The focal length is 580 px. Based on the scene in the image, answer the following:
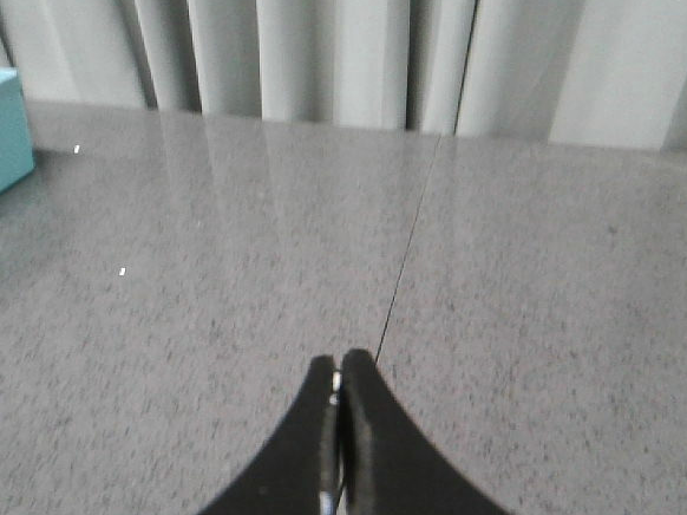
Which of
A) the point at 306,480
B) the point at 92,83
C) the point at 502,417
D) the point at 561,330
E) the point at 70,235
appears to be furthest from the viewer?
the point at 92,83

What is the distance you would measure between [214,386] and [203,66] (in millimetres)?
510

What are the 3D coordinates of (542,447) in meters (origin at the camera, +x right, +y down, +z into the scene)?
(0.108, 0.103, 0.324)

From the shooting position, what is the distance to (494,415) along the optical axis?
34.2 cm

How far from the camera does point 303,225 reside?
52.5 centimetres

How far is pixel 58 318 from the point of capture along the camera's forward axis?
41.7 cm

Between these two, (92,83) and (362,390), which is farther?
(92,83)

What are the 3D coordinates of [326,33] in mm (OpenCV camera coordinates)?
(-21, -270, 695)

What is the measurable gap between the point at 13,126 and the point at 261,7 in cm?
30.2

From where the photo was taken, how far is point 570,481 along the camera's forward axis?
0.306 metres

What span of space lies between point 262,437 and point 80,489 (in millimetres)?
95

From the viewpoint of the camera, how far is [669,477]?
307 millimetres

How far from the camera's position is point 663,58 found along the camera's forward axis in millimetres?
611

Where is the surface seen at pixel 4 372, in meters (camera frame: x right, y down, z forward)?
(-0.216, 0.073, 0.374)

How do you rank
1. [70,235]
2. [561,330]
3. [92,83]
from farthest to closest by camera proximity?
[92,83], [70,235], [561,330]

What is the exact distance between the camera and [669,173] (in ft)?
1.990

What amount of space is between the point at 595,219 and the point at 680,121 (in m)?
0.214

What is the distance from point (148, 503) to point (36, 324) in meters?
0.183

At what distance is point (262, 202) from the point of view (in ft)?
1.845

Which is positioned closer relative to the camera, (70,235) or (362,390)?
(362,390)

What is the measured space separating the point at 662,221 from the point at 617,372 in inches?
8.65

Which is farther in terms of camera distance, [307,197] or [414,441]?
[307,197]

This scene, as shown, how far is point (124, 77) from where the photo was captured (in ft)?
2.516
